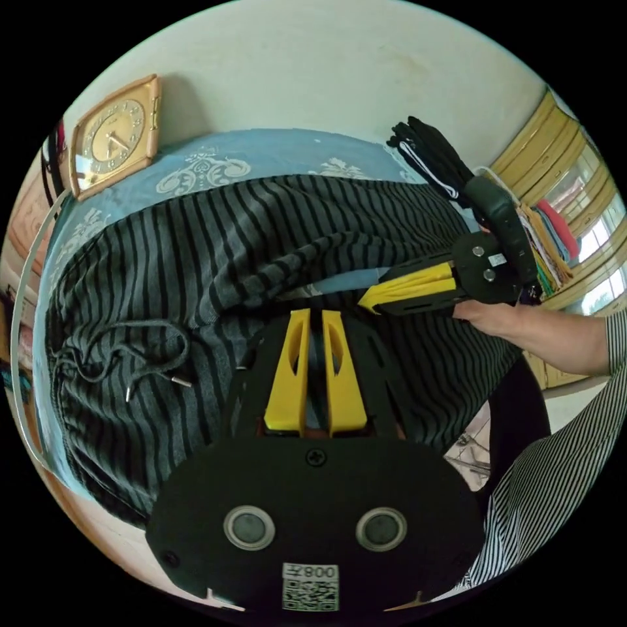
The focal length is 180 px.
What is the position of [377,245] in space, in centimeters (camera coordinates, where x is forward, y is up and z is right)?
(31.6, 13.8, 11.8)

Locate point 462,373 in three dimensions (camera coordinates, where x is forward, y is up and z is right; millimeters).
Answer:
(289, -108, 296)

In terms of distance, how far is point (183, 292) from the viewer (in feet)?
0.75

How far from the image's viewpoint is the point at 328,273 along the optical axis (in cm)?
29.7

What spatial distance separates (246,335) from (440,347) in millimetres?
335

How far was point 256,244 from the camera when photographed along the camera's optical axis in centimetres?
25.5

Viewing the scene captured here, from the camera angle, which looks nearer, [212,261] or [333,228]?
[212,261]

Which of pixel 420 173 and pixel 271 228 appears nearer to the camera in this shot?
pixel 271 228

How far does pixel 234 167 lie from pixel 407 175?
2.220 feet

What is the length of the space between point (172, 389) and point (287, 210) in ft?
1.13

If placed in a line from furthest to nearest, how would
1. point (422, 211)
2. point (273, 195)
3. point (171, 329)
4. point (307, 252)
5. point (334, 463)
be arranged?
point (422, 211) → point (273, 195) → point (307, 252) → point (171, 329) → point (334, 463)

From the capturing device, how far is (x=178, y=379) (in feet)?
0.60

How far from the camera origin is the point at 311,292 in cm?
28.1

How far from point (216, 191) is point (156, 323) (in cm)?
31.7

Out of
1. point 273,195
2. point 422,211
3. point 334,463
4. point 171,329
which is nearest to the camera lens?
point 334,463

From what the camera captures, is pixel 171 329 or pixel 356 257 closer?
pixel 171 329

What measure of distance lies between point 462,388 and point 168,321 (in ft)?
1.61

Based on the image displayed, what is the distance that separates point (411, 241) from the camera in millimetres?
372

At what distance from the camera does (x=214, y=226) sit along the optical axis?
283mm

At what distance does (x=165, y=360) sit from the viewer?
177mm

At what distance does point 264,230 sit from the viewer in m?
0.27

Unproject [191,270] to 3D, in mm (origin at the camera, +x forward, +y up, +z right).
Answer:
(246, 77, -194)

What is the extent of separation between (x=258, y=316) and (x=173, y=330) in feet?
0.37
